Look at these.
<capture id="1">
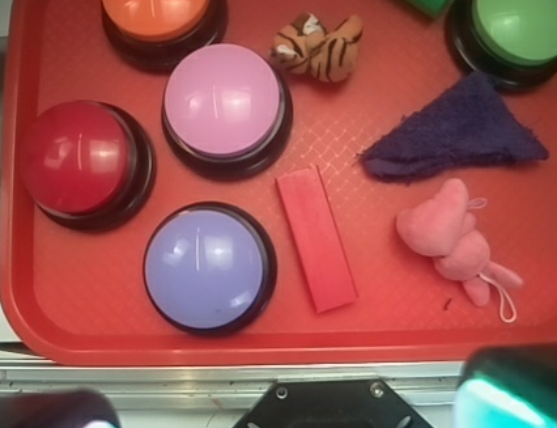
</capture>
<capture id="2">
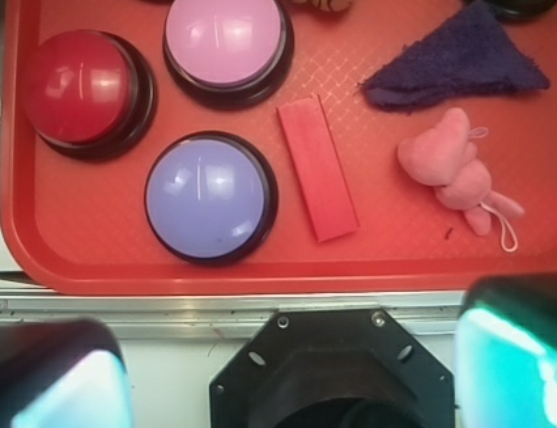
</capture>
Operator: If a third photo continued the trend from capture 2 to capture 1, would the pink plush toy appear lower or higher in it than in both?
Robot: lower
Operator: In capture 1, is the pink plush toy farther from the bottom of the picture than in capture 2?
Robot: no
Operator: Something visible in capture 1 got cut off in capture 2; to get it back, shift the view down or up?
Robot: up
